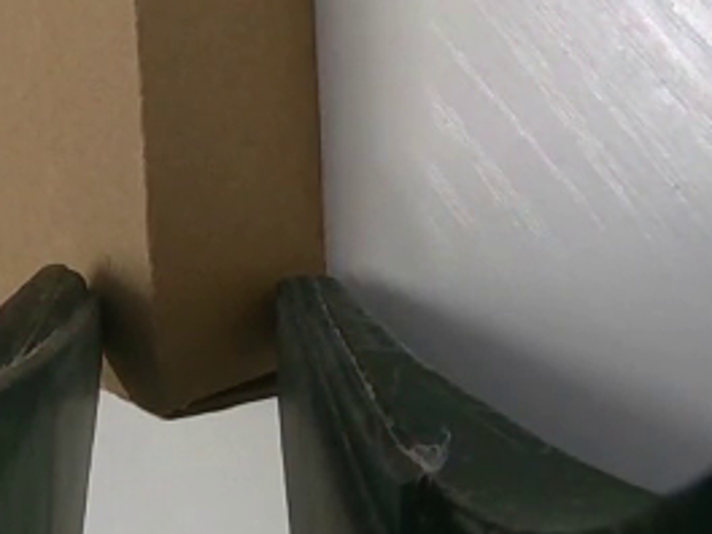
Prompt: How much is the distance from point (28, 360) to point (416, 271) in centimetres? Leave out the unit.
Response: 6.1

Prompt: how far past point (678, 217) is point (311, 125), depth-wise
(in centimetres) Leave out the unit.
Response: 3.1

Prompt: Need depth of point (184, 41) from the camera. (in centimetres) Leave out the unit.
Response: 13.5

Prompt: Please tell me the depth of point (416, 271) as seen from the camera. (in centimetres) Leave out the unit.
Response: 14.6

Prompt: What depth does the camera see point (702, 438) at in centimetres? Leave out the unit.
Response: 12.1

